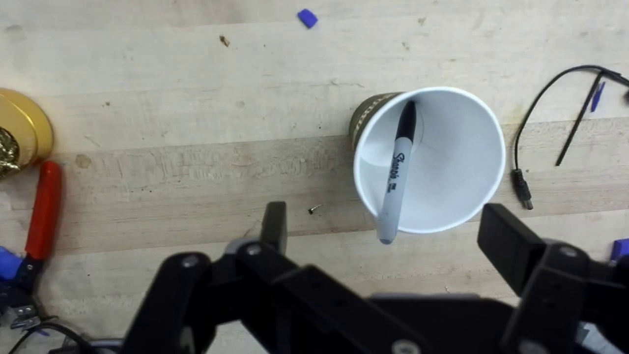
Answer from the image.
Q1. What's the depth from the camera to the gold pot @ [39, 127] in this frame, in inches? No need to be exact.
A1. 11

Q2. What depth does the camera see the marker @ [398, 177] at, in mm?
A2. 226

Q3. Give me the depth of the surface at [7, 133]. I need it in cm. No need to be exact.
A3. 24

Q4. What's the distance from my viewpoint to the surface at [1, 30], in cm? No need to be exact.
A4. 26

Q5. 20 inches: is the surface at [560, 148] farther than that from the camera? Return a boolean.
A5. false

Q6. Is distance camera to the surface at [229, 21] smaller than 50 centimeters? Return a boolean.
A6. true

